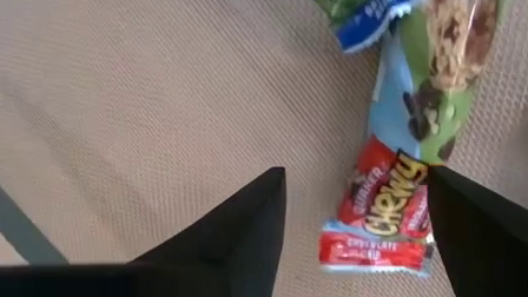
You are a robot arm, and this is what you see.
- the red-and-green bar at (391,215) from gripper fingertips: 24 mm.
